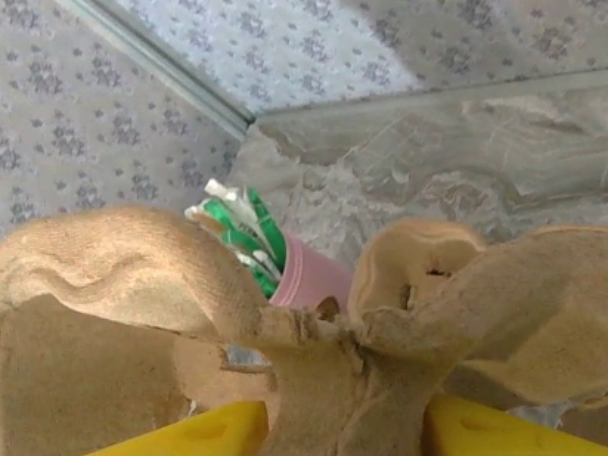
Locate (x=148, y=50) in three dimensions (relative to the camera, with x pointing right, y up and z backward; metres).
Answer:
(-0.230, 0.263, -0.859)

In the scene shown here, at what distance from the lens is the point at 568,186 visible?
1.778 ft

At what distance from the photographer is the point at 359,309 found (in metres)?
0.45

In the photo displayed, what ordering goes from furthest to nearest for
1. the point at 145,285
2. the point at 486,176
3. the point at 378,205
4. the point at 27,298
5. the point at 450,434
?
the point at 378,205 > the point at 486,176 > the point at 27,298 > the point at 145,285 > the point at 450,434

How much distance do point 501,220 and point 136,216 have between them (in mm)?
533

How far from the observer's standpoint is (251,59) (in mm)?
823

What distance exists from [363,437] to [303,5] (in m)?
0.66

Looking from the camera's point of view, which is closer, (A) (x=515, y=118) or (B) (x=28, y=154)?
(A) (x=515, y=118)

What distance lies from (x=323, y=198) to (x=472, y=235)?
355mm

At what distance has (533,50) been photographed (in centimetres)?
60.6

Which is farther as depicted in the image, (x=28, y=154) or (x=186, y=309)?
(x=28, y=154)

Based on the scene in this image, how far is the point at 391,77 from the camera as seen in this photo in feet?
2.44

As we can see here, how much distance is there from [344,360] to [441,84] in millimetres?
693

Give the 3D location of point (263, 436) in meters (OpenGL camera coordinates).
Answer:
(-0.006, -0.031, -0.088)

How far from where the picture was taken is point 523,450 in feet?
0.23

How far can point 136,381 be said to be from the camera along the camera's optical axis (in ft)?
0.44

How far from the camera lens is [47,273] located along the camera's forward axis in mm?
114

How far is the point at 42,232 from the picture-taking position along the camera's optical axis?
0.11m

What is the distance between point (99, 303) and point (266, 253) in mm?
423

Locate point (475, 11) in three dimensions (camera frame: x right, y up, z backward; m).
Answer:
(0.179, 0.226, -0.581)

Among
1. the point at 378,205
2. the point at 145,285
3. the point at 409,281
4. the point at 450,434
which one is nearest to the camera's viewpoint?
the point at 450,434

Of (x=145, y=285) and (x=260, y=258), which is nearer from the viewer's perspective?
(x=145, y=285)
